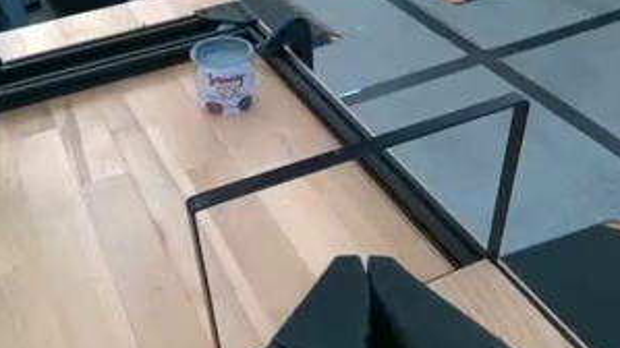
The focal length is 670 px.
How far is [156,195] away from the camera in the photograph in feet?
1.97

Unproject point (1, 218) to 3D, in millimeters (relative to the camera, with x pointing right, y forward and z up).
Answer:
(-273, 583, -39)

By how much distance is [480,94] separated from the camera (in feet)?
7.44

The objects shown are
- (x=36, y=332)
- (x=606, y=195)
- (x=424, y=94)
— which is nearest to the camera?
(x=36, y=332)

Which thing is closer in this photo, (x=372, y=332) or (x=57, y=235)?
(x=372, y=332)

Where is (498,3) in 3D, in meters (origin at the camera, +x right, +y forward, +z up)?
(0.781, 2.798, 0.710)

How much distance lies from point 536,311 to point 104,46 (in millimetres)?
575

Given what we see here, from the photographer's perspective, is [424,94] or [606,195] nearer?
[606,195]

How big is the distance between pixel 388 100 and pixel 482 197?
21.51 inches

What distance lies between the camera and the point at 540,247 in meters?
1.68

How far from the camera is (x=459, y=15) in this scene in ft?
8.95

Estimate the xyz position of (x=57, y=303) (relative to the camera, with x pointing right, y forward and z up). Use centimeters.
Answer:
(-19.4, 50.6, -9.9)

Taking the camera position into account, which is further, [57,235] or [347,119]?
[347,119]

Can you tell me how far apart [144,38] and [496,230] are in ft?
1.68

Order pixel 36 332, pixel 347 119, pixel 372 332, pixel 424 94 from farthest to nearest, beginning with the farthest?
pixel 424 94 > pixel 347 119 > pixel 36 332 > pixel 372 332

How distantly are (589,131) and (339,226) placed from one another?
1756 millimetres

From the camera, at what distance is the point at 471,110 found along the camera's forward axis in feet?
1.25

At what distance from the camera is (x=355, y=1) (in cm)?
286.6

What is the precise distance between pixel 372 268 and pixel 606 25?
2.81m

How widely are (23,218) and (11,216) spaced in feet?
0.04

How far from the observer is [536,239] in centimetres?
174.3

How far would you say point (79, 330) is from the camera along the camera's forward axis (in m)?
0.49

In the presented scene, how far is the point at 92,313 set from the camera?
0.50m
